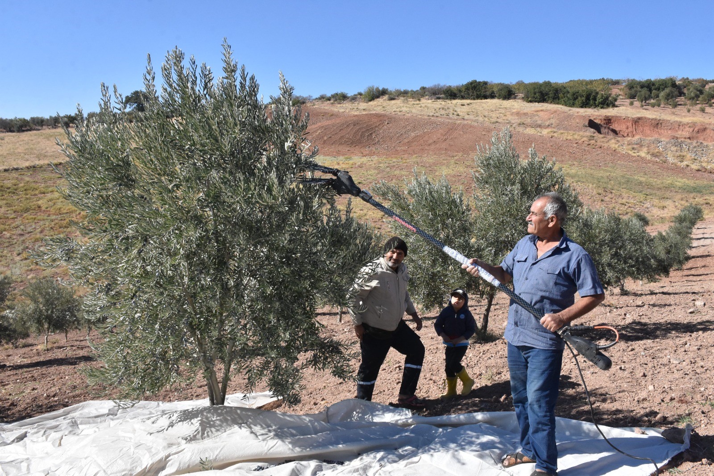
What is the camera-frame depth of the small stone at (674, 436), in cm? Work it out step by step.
Edges: (661, 434), (685, 434)
True span parallel to the image plane ≈ 19.3 cm
Span in the image = 685 − 661 = 24 px
Focal length ≈ 490 px
Depth = focal length × true span / span in the image = 490 × 19.3 / 24 = 394.0 cm
